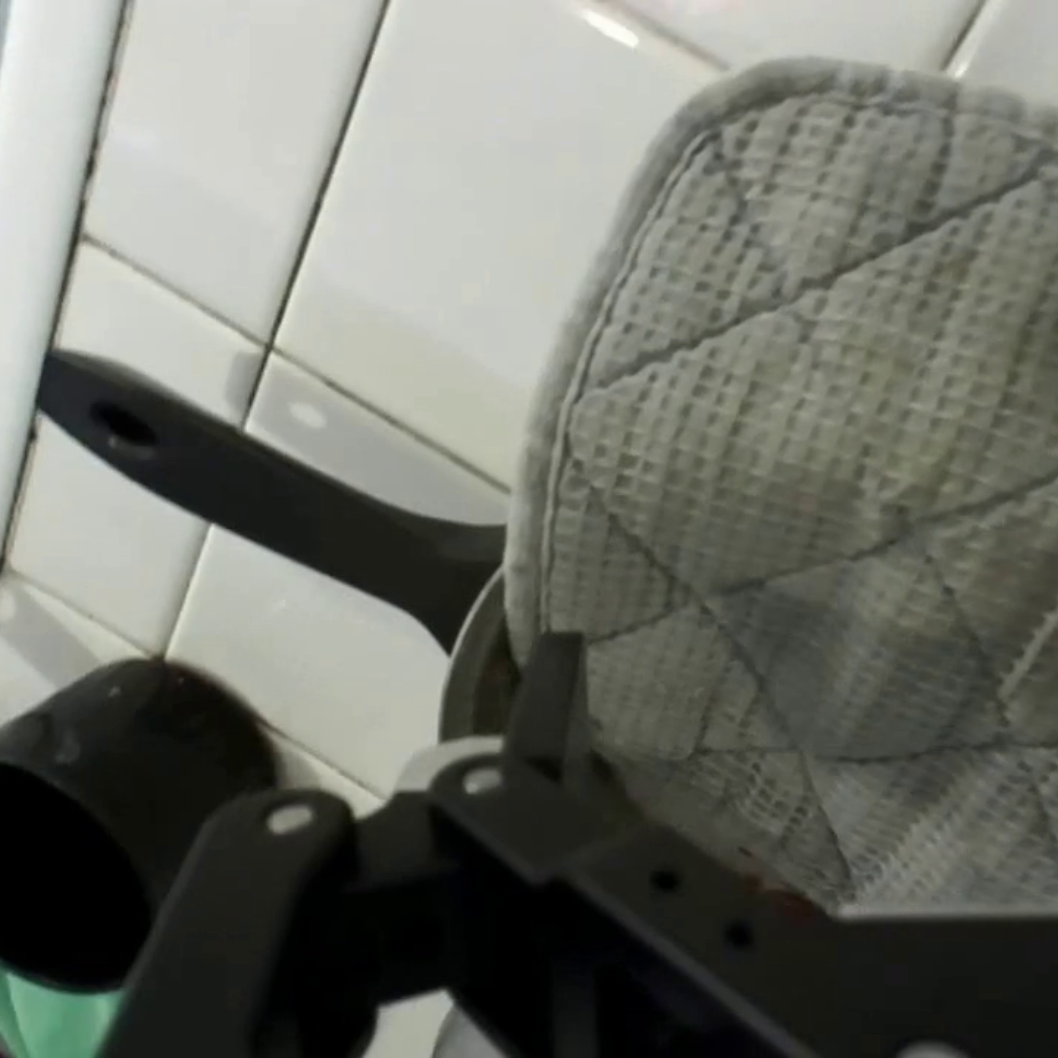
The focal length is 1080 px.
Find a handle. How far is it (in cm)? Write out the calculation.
Pixel: (291, 500)
Opposite edges: (46, 360), (479, 591)
Span in pixels = √((479 - 46)² + (591 - 360)²) = 491 px
Actual span ≈ 10.4 cm
Distance from the camera = focal length × actual span / span in pixels = 1080 × 10.4 / 491 = 22.9 cm
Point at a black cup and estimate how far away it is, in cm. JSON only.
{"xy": [55, 823], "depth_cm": 30.9}
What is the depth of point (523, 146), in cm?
23.5
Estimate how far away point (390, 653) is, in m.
0.297
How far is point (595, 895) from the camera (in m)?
0.089
